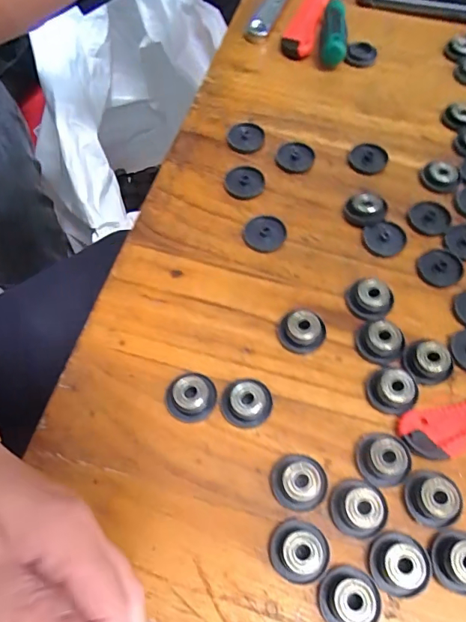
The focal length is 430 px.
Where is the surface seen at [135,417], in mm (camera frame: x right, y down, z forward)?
(-62, 69, 274)

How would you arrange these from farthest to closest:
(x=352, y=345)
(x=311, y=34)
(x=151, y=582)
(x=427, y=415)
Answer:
1. (x=311, y=34)
2. (x=352, y=345)
3. (x=427, y=415)
4. (x=151, y=582)

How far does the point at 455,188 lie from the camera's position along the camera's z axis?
1.201 feet

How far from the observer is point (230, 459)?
262 mm

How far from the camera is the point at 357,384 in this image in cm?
28.7

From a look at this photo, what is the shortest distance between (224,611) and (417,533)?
0.119 m

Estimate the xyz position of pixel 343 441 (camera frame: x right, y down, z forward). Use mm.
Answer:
(70, 83, 267)

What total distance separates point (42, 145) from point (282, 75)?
0.511m

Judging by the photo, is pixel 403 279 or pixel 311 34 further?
pixel 311 34

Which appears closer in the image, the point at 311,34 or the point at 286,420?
the point at 286,420

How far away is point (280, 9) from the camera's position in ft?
1.552

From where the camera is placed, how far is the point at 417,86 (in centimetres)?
43.4

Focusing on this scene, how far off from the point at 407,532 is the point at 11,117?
49.7 centimetres

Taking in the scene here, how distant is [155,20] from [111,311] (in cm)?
47.0

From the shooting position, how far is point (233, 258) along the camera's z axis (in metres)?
0.334

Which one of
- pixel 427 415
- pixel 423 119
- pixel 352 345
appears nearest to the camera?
pixel 427 415

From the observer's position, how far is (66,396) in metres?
0.281

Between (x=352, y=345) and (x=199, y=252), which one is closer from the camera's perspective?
(x=352, y=345)

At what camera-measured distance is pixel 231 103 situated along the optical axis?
0.416 meters

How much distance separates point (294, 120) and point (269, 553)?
0.352 m

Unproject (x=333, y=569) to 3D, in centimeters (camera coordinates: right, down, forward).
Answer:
(5.7, 14.6, 23.1)

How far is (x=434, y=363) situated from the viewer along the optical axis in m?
0.280

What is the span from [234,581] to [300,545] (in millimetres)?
43
